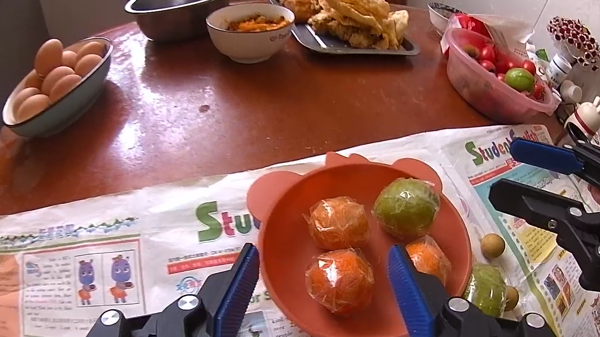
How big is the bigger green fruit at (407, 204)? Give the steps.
Real size ≈ 4.4 cm
Edges: (392, 235), (419, 180)
Apparent size = √((419 - 392)² + (235 - 180)²) = 61 px
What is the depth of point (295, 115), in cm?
28.1
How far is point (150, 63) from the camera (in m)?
0.310
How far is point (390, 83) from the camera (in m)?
0.349
